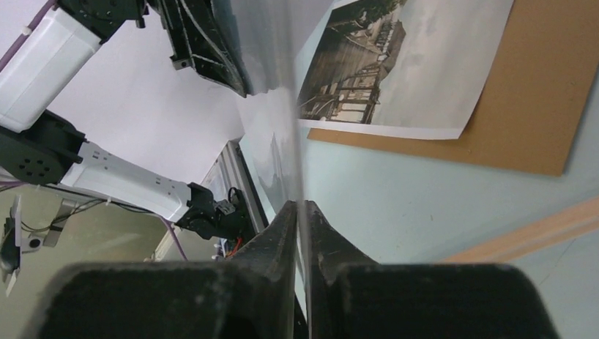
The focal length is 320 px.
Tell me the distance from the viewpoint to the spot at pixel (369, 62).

55.1 cm.

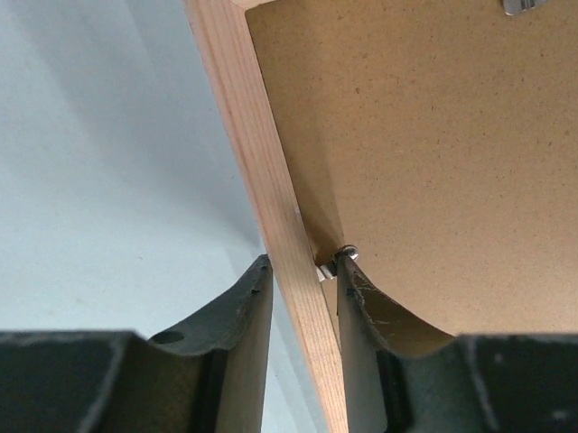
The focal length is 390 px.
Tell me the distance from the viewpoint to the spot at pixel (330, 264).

15.3 cm.

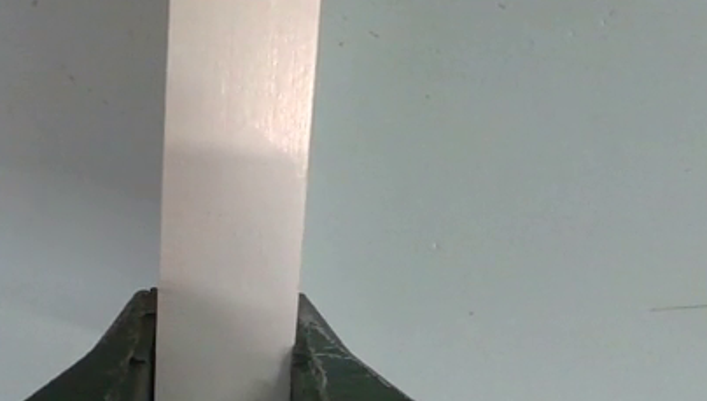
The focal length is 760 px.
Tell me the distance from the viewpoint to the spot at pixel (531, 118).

36.3 cm.

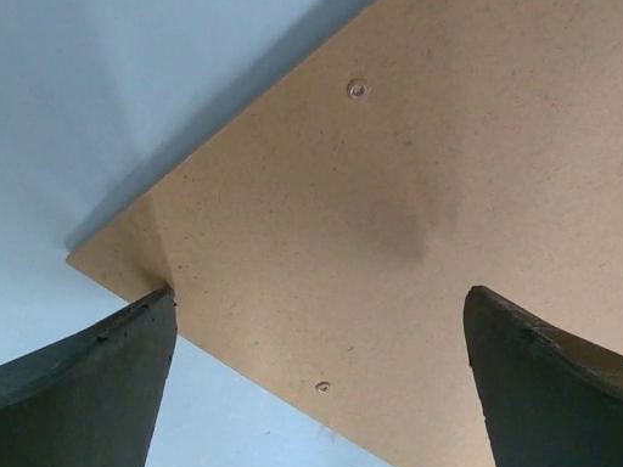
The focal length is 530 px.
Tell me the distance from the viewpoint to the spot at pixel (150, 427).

13.0 cm.

